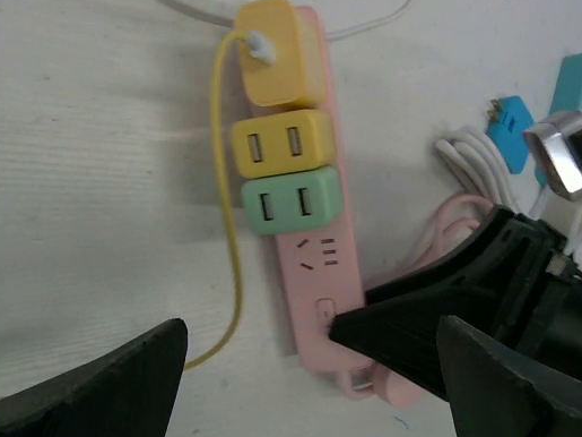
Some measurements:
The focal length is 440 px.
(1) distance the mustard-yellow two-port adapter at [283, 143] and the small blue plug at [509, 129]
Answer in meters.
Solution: 0.293 meters
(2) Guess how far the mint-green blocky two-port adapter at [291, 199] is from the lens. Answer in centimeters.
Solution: 19.8 centimeters
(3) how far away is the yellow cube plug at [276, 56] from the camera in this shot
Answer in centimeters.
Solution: 18.5 centimeters
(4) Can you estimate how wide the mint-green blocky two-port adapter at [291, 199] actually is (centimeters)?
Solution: 2.5 centimeters
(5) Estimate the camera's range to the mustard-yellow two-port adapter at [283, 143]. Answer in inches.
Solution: 7.6 inches
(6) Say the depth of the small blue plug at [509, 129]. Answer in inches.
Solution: 16.1 inches
